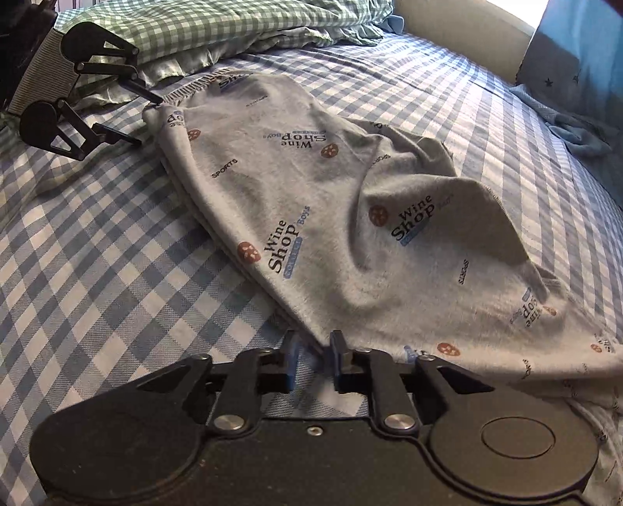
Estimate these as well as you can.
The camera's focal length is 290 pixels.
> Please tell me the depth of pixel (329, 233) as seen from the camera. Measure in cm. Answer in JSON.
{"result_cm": 21.3}
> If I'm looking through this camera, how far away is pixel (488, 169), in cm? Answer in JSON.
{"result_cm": 32.6}
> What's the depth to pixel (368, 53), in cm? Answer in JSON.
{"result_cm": 52.1}
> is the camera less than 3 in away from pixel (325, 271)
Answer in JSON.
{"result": false}
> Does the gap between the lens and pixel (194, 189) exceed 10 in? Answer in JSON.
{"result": false}
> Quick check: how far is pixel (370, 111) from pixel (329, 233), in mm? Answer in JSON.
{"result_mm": 240}
